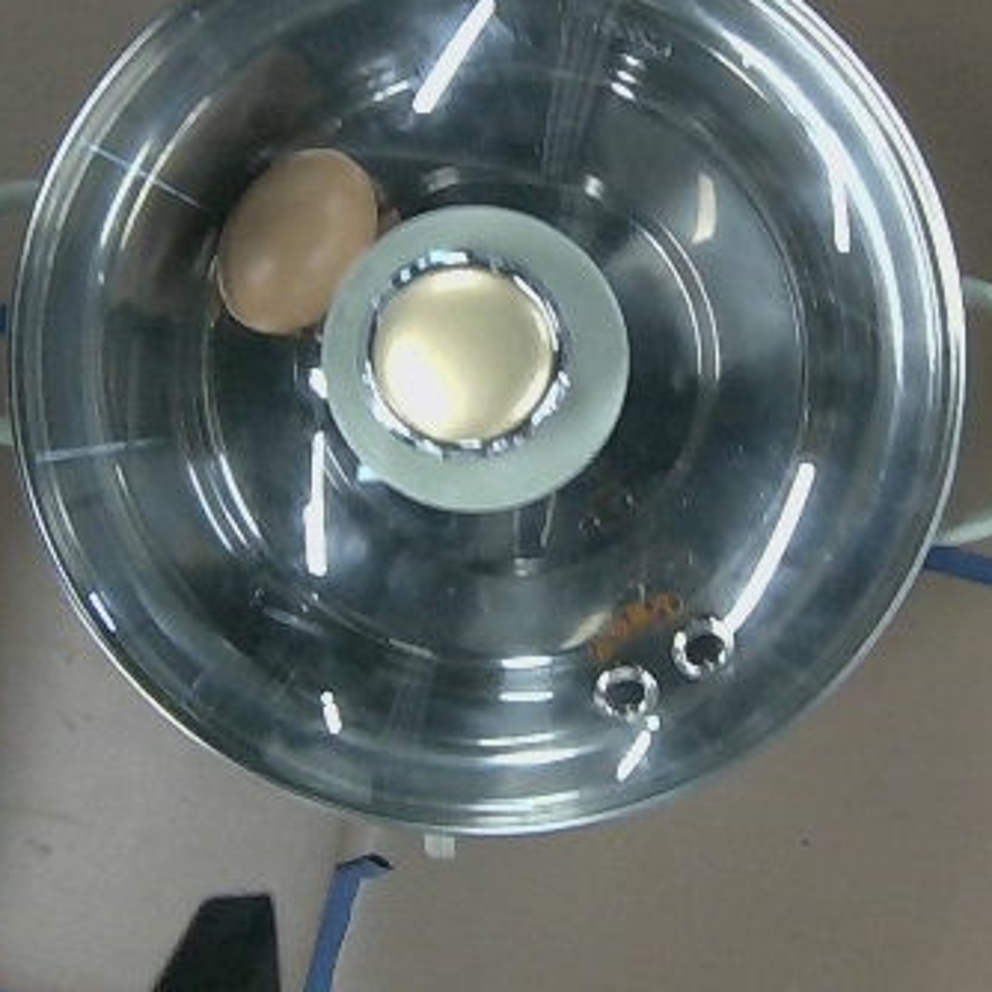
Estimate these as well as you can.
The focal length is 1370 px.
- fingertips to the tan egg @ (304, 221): 290 mm
